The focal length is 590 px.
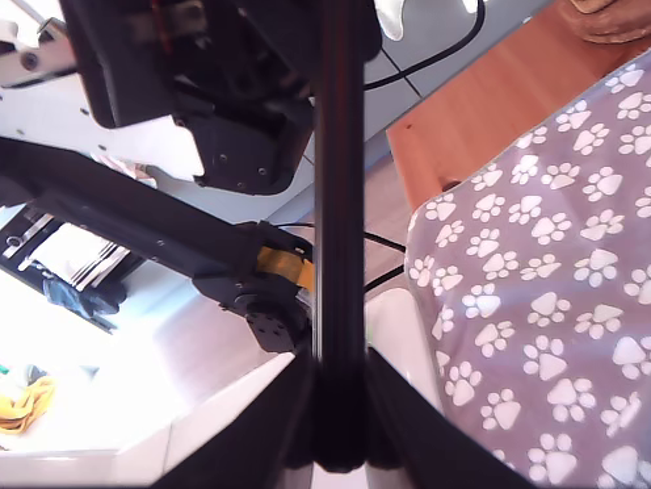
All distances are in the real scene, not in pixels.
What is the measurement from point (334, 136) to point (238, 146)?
0.695 ft

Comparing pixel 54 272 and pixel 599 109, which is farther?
pixel 54 272

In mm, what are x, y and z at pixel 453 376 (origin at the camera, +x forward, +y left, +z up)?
(474, -102, -105)

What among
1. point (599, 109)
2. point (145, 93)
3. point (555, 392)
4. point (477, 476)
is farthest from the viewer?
point (599, 109)

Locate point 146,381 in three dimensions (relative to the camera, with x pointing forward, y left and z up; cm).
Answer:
(216.8, 65.0, -49.7)

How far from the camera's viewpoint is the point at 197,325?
2.168m

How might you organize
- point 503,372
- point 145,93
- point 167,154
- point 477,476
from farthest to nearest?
point 503,372 > point 167,154 > point 145,93 > point 477,476

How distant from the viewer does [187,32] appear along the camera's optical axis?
213mm

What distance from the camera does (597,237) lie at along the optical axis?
1.508ft

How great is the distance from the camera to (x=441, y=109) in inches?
29.23

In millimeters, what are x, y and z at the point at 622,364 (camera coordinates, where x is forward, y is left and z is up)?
(388, -193, -78)

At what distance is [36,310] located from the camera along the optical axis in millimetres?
2385

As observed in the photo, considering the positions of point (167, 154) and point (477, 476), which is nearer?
point (477, 476)

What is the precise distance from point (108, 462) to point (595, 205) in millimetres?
606

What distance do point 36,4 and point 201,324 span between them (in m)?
1.221

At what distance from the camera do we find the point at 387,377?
0.113 meters

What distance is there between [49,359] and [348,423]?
111.60 inches

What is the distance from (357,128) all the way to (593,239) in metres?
0.400

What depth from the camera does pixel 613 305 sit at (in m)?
0.417

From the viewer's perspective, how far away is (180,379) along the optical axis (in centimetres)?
201.8

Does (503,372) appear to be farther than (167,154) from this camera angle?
Yes

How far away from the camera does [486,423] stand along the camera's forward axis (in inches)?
16.92

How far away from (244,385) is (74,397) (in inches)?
86.41
